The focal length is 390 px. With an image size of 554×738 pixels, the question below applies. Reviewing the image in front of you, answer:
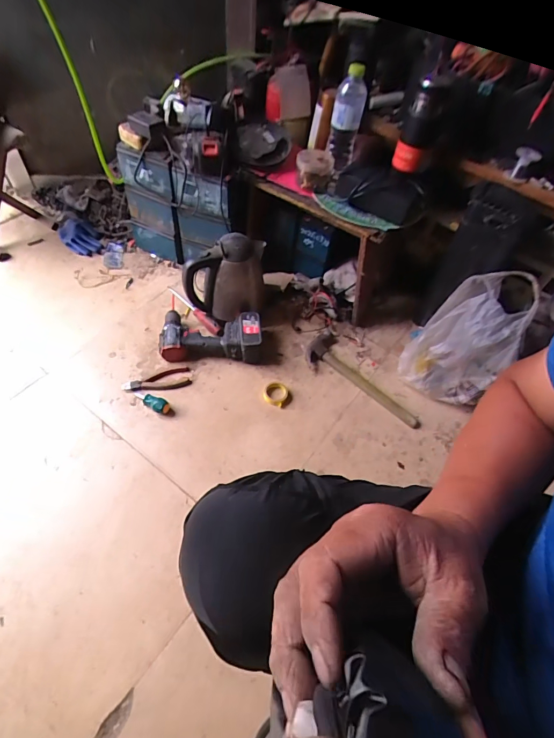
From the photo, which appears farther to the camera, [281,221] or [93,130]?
[281,221]

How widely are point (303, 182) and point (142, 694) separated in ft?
3.54

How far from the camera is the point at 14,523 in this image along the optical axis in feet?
2.42

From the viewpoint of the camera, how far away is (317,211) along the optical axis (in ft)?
3.09

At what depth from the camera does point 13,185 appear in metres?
1.29

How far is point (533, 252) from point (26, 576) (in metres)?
1.28

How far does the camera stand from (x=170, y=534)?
754 millimetres

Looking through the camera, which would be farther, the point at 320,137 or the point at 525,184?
the point at 320,137

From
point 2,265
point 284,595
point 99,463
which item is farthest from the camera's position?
point 2,265

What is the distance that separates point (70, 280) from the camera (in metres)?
1.09

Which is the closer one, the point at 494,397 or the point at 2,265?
the point at 494,397

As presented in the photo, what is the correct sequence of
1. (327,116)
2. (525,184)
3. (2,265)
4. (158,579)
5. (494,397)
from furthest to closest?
(2,265) > (327,116) > (525,184) > (158,579) > (494,397)

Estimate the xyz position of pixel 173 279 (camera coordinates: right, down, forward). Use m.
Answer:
(-0.302, -0.260, 1.147)

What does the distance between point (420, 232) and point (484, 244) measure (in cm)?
20.1

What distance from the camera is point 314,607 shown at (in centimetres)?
18.0

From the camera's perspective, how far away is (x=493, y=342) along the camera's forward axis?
2.725 feet

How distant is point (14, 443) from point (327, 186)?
3.045 feet

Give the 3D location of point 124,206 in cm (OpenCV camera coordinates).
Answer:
(-45.8, -48.8, 118.5)

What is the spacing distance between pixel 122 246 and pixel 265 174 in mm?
510

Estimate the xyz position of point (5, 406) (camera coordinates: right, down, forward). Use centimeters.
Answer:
(-60.5, 8.4, 87.9)

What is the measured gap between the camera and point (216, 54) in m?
1.05

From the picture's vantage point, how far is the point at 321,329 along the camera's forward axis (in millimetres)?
1081

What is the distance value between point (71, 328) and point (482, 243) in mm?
1019
